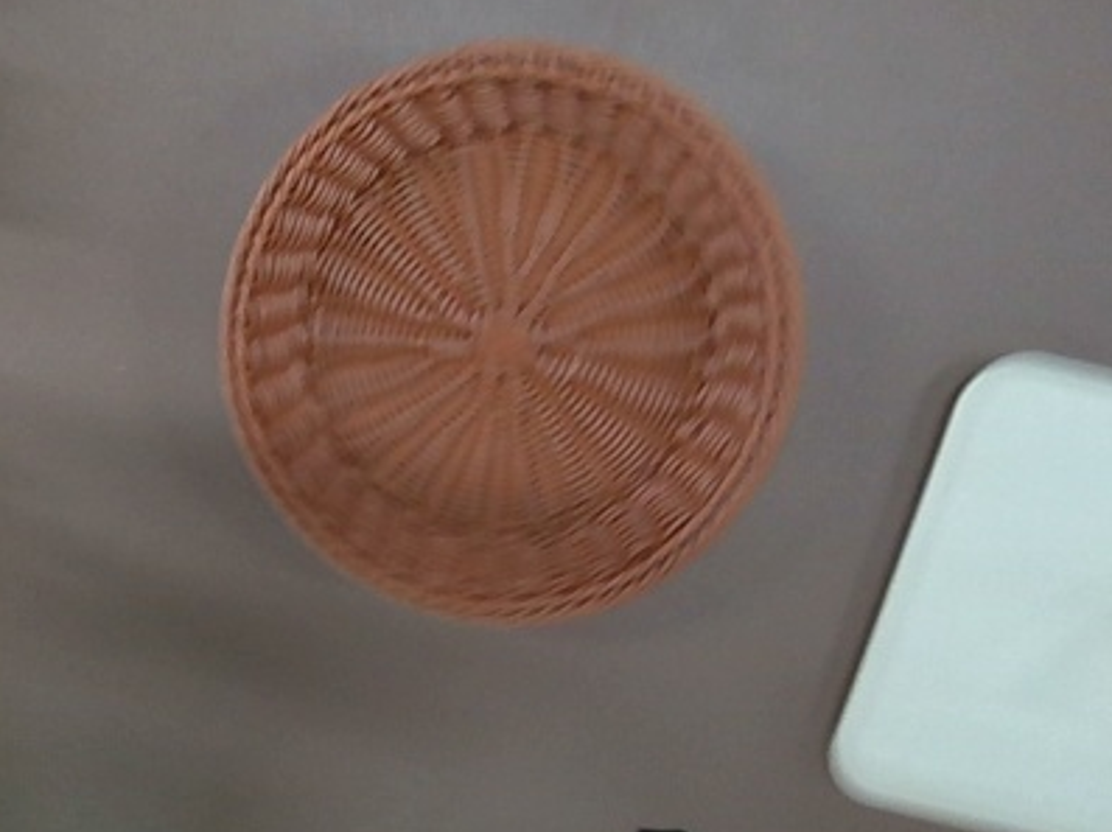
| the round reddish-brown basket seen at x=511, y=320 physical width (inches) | 11 |
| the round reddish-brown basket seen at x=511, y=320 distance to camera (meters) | 0.59 |
